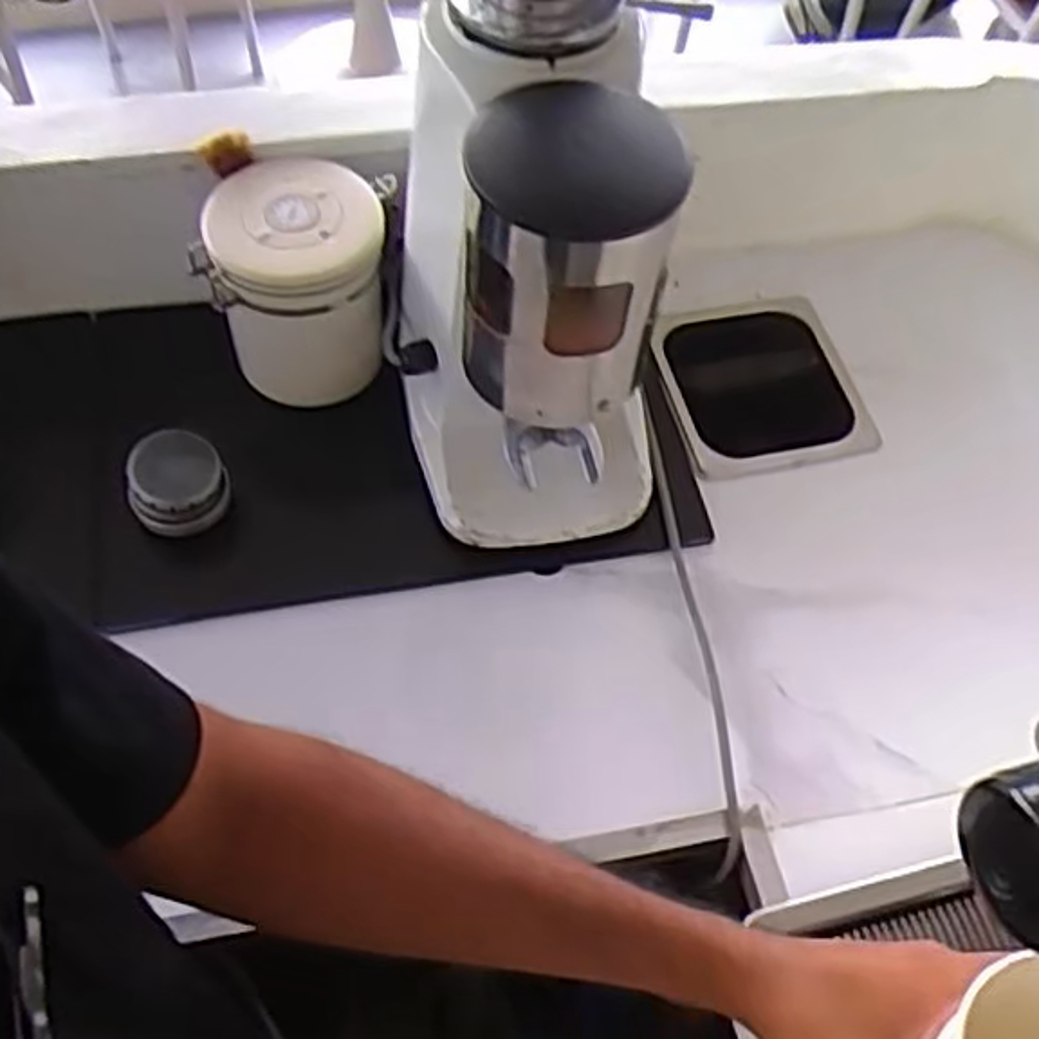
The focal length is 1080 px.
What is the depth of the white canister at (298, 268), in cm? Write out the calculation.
Endpoints: (291, 157), (291, 407)
Actual size ≈ 19.2 cm
Size in the image = 407 - 157 = 250 px
Distance = focal length * actual size / size in the image = 1080 * 19.2 / 250 = 82.9 cm
